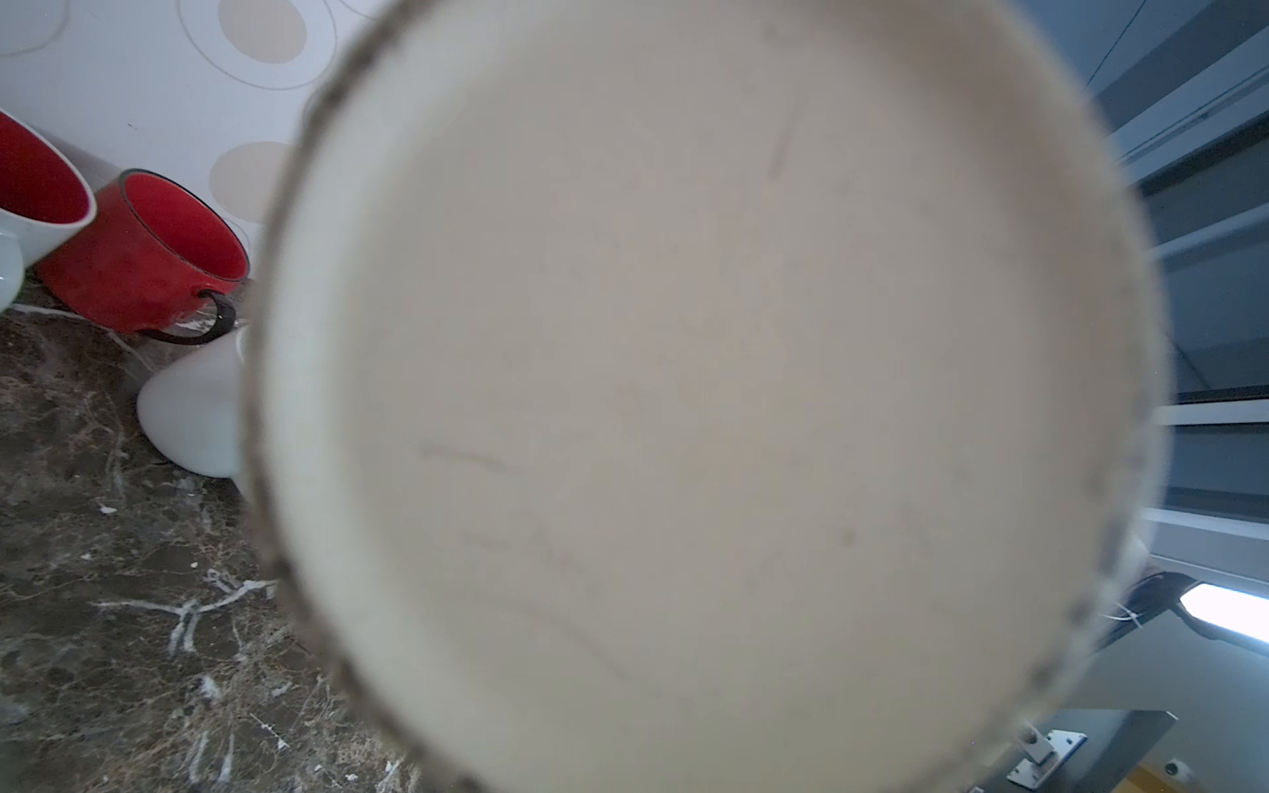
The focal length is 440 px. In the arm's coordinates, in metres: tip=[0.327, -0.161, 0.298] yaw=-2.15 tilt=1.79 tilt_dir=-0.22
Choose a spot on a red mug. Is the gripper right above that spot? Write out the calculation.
Red mug: at (156, 260)
Spot straight below the gripper: below the image
Error right in the image ≈ -0.291 m
Error up in the image ≈ 0.226 m
Image right, in the arm's axes = (cos(yaw), sin(yaw)) = (cos(-2.15), sin(-2.15)) = (-0.547, -0.837)
Image up, in the arm's axes = (-sin(yaw), cos(yaw)) = (0.837, -0.547)
Move = error right × image right + error up × image up = -0.291 × (-0.547, -0.837) + 0.226 × (0.837, -0.547) = (0.348, 0.120) m
Goal = tip + move = (0.327, -0.161) + (0.348, 0.120) = (0.675, -0.041) m
Length of the move = √(0.348² + 0.120²) = 0.368 m
Lined up (within 0.02 m)? 0.368 ≥ 0.02, so no
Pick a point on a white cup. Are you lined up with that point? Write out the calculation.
White cup: at (187, 400)
Spot straight below the gripper: below the image
Error right in the image ≈ -0.203 m
Error up in the image ≈ 0.225 m
Image right, in the arm's axes = (cos(yaw), sin(yaw)) = (cos(-2.15), sin(-2.15)) = (-0.547, -0.837)
Image up, in the arm's axes = (-sin(yaw), cos(yaw)) = (0.837, -0.547)
Move = error right × image right + error up × image up = -0.203 × (-0.547, -0.837) + 0.225 × (0.837, -0.547) = (0.299, 0.047) m
Goal = tip + move = (0.327, -0.161) + (0.299, 0.047) = (0.626, -0.114) m
Length of the move = √(0.299² + 0.047²) = 0.303 m
Lined up (within 0.02 m)? 0.303 ≥ 0.02, so no
